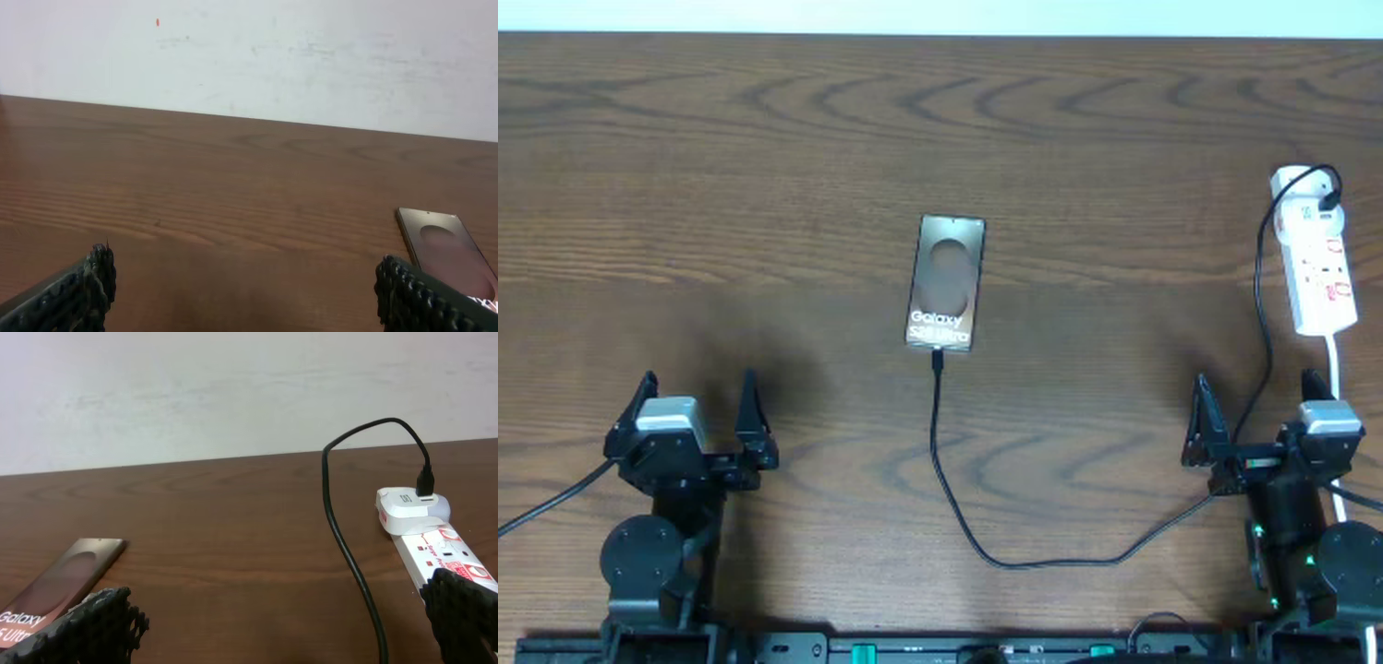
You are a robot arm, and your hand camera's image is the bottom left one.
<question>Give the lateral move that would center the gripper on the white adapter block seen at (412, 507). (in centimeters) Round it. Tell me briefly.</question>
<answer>Maybe 16 cm to the right.</answer>
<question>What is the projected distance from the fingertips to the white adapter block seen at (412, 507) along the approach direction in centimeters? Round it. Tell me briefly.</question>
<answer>Something like 22 cm.</answer>
